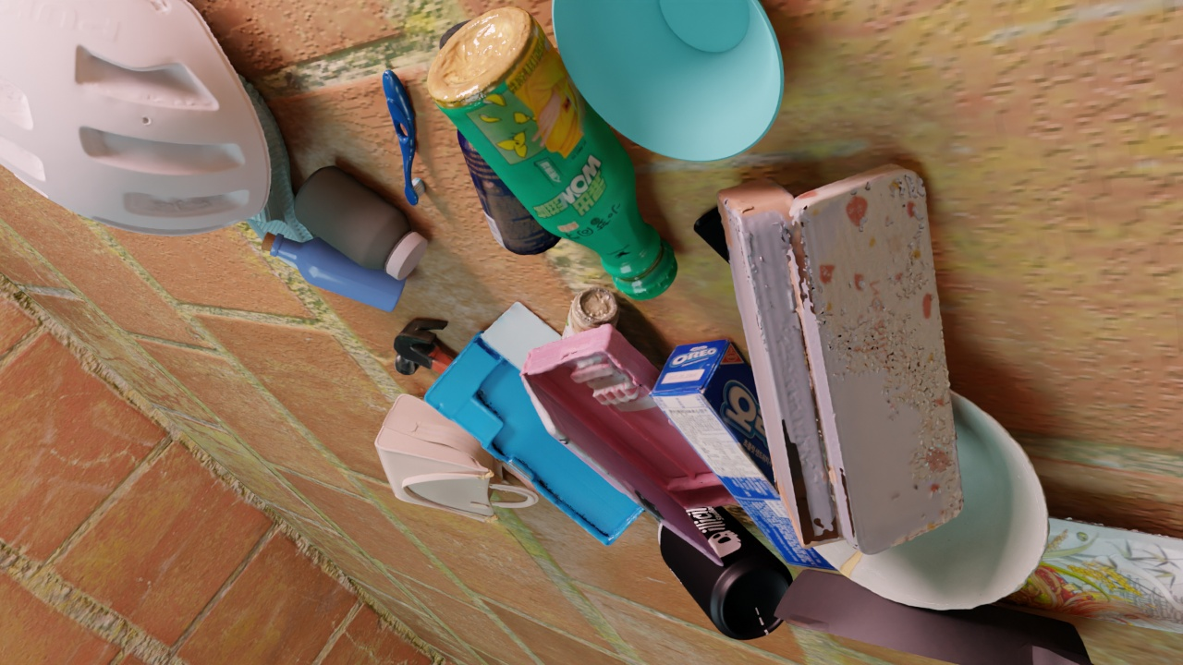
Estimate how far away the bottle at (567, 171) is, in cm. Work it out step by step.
Edges: (461, 25), (652, 299)
Actual size ≈ 19.9 cm
Size in pixels = √((652 - 461)² + (299 - 25)²) = 334 px
Focal length ≈ 850 px
Depth = focal length × actual size / size in pixels = 850 × 19.9 / 334 = 50.6 cm
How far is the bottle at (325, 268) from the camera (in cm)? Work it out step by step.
Edges: (265, 237), (398, 301)
Actual size ≈ 13.9 cm
Size in pixels = √((398 - 265)² + (301 - 237)²) = 148 px
Depth = focal length × actual size / size in pixels = 850 × 13.9 / 148 = 79.8 cm
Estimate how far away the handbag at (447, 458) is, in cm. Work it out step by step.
Edges: (394, 400), (537, 502)
Actual size ≈ 22.5 cm
Size in pixels = √((537 - 394)² + (502 - 400)²) = 176 px
Depth = focal length × actual size / size in pixels = 850 × 22.5 / 176 = 108.7 cm
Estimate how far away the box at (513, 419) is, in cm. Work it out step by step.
Edges: (453, 360), (642, 513)
Actual size ≈ 23.8 cm
Size in pixels = √((642 - 453)² + (513 - 360)²) = 243 px
Depth = focal length × actual size / size in pixels = 850 × 23.8 / 243 = 83.3 cm
